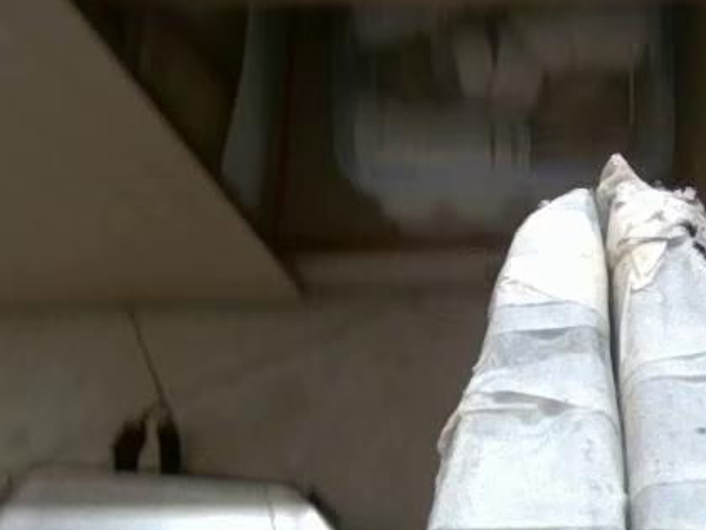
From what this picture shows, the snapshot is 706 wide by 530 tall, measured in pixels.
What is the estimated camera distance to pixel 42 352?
52.49 inches

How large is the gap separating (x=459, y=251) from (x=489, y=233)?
0.143 ft

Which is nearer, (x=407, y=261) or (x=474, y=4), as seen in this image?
(x=474, y=4)

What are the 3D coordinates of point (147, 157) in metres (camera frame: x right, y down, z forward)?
(-0.144, -0.077, 0.810)

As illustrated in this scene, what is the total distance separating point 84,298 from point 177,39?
1.308ft

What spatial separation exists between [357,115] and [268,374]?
1.338 ft

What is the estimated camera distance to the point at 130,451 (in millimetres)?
1066

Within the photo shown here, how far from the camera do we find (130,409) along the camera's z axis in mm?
1295

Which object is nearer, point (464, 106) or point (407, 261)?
point (464, 106)

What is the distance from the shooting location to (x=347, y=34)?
1.007 meters

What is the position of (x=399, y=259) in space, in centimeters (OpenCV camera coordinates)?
(5.3, -0.5, 117.2)

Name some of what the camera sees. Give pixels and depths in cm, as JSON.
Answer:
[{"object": "pale shapes", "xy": [495, 96], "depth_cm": 101.7}]

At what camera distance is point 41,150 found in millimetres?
798

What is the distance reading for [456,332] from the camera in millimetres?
1254

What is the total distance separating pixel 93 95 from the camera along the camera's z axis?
704mm

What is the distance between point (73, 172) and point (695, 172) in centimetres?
50.1

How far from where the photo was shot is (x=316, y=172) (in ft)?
3.891
